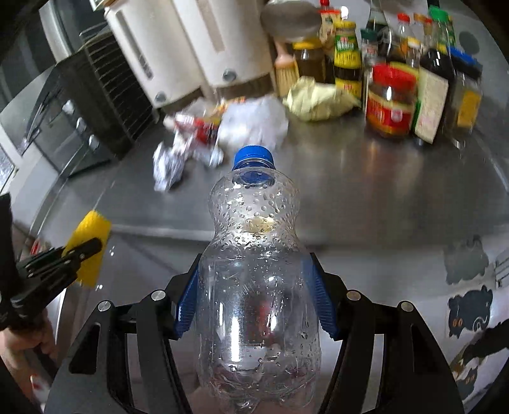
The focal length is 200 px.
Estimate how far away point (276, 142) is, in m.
0.27
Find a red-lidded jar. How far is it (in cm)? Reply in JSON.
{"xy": [391, 92], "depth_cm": 18.4}
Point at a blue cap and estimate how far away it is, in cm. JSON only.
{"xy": [251, 151], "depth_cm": 13.0}
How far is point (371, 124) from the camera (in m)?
0.25
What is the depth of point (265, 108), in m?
0.23
